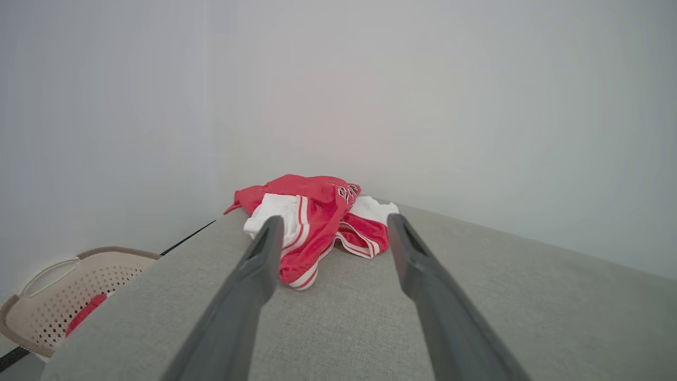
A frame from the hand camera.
The distance separating the spot at (370, 30) and the beige perforated laundry basket seen at (69, 296) is roughly 35 in.
The camera is separated from the beige perforated laundry basket seen at (69, 296) by 21 in.
The distance from the camera to the garment seen at (317, 217) is 14 in.
Seen from the camera, the spot at (92, 23) lies at a depth of 18 in.
Between the spot at (135, 139) and the spot at (335, 252), the one closer to the camera is the spot at (335, 252).
